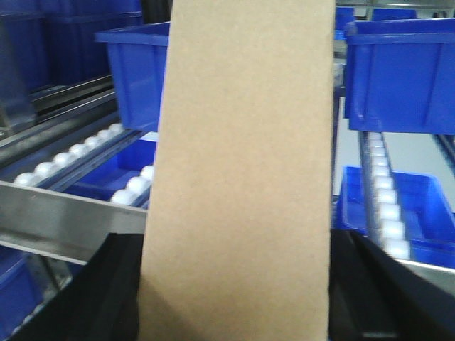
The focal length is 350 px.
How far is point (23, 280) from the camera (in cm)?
82.1
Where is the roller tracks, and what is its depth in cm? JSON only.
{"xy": [383, 205], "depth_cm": 45.0}
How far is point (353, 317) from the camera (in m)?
0.075
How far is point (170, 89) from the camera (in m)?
0.103
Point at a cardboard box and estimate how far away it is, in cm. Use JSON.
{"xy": [241, 163], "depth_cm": 9.7}
